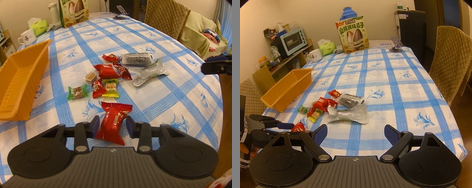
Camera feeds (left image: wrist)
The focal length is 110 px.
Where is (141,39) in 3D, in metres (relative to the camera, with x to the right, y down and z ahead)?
(0.112, -0.200, 0.374)

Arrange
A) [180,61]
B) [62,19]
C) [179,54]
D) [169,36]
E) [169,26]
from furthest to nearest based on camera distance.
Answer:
[169,26]
[62,19]
[169,36]
[179,54]
[180,61]

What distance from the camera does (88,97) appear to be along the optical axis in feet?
0.700

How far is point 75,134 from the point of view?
0.076m

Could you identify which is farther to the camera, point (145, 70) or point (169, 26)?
point (169, 26)

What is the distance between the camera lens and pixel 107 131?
0.483ft

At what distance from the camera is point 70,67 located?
27.3 cm

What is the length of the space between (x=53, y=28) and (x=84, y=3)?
0.251m

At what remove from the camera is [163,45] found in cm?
35.5

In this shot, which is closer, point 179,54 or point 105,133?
point 105,133

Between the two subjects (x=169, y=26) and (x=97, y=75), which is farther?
(x=169, y=26)

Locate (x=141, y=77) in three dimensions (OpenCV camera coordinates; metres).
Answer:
(0.061, -0.030, 0.225)

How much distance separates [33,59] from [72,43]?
0.521 feet

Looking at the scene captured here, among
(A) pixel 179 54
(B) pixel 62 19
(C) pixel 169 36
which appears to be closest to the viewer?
(A) pixel 179 54

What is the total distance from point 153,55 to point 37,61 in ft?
1.065

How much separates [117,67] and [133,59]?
0.160 feet

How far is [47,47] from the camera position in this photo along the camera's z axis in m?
0.246

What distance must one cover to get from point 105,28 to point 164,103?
0.428m

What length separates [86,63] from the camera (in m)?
0.280

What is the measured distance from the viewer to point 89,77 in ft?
0.767

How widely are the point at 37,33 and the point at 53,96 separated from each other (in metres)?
0.576

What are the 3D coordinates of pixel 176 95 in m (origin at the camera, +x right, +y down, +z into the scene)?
(0.142, 0.009, 0.212)

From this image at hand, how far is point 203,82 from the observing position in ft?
0.783
